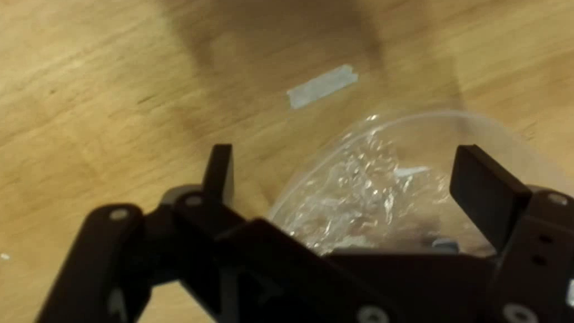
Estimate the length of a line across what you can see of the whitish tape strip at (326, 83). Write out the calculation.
Actual size ≈ 4.0 cm
Edge pixels: (289, 101), (353, 71)
Size in pixels = √((353 - 289)² + (101 - 71)²) = 71 px
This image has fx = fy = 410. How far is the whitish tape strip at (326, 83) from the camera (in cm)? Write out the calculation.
Distance = focal length × actual size / size in pixels = 410 × 4.0 / 71 = 23.1 cm
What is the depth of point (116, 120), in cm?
22.8
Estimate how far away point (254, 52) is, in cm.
22.0
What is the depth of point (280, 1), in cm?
21.0
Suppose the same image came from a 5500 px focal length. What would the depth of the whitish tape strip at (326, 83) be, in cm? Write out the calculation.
Distance = focal length × actual size / size in pixels = 5500 × 4.0 / 71 = 309.9 cm
